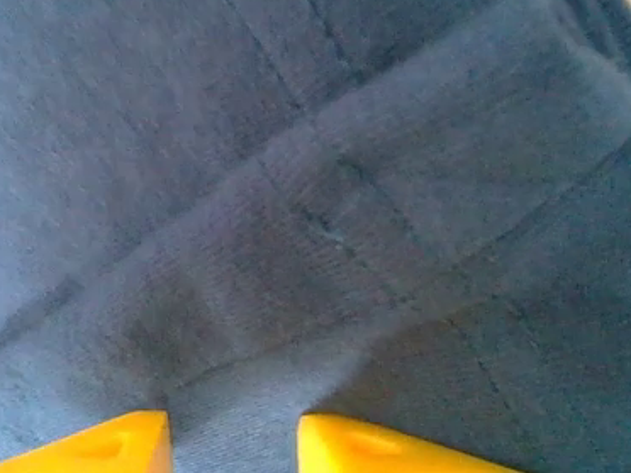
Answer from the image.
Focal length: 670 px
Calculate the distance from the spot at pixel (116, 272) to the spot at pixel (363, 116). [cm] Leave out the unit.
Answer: 4.0
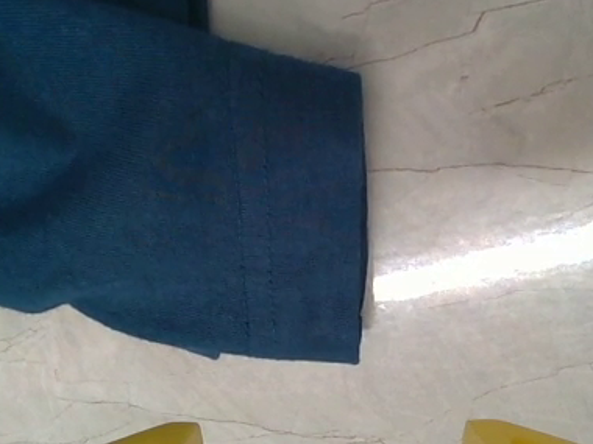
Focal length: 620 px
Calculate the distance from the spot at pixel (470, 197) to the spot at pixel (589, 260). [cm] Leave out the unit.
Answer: 2.8
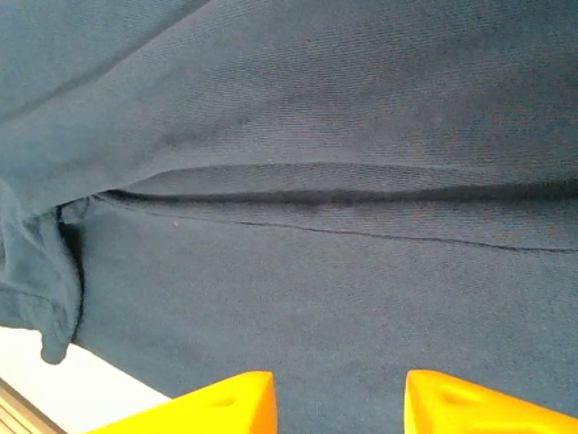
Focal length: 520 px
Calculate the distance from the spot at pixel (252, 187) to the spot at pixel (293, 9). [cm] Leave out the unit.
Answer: 6.4
